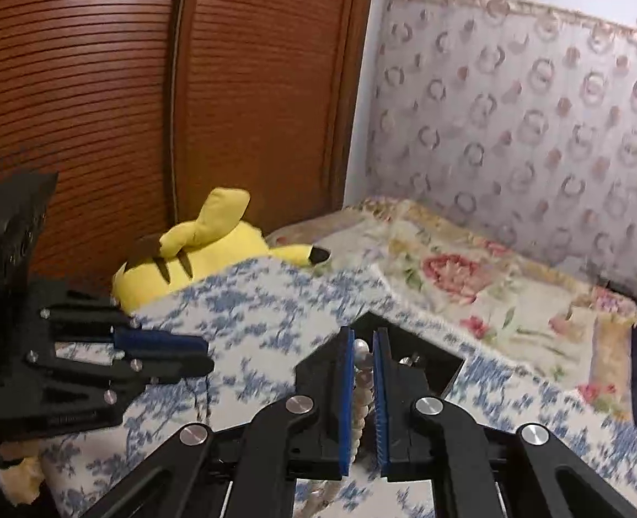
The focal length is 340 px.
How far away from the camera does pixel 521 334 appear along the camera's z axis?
33.82 inches

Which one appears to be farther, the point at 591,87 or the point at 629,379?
the point at 591,87

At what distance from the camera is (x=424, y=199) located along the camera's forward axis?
2.203 m

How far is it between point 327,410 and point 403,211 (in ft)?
4.739

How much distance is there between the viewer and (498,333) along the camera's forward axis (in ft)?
2.831

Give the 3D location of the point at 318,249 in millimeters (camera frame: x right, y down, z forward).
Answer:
(0, -24, 892)

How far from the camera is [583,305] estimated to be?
0.962 m

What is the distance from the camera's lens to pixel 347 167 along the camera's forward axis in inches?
93.57

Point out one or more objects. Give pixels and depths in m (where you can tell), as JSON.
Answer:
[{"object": "box", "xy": [425, 351], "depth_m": 0.355}, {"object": "pearl necklace", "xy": [359, 399]}]

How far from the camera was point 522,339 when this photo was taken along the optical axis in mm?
839

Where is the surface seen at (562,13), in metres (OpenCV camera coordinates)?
(1.326, -1.424, 1.169)

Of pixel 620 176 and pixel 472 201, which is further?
pixel 472 201

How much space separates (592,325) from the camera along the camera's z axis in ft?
2.834

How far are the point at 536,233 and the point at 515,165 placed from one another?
0.443m

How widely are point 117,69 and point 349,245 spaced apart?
92.9 centimetres

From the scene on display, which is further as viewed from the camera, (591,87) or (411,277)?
(591,87)

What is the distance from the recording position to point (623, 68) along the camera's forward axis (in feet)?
3.483

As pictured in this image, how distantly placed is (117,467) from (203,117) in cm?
90.0
